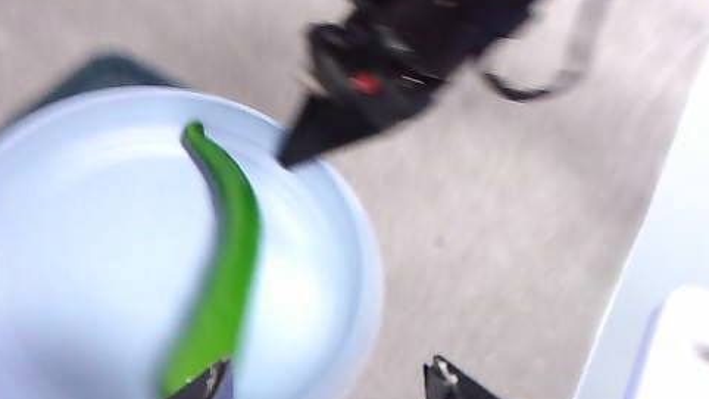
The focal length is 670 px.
Query: The plate at [72, 246]: left or right of the hand?
Result: Left
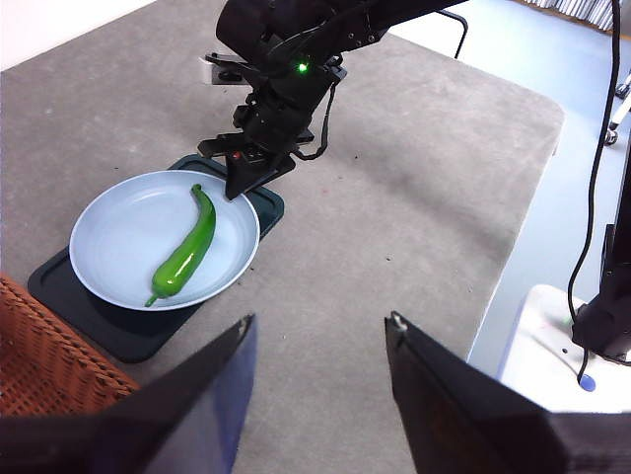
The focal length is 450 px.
Query: The pepper at [184, 253]: left or right of the hand?
Result: Left
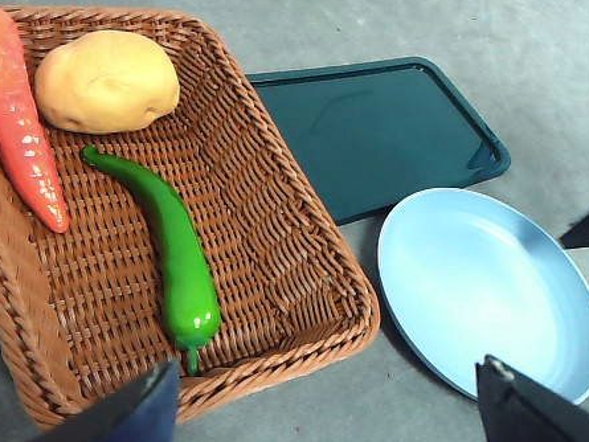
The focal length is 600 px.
Query: The wicker basket at [294, 256]: left or right of the hand?
Result: Left
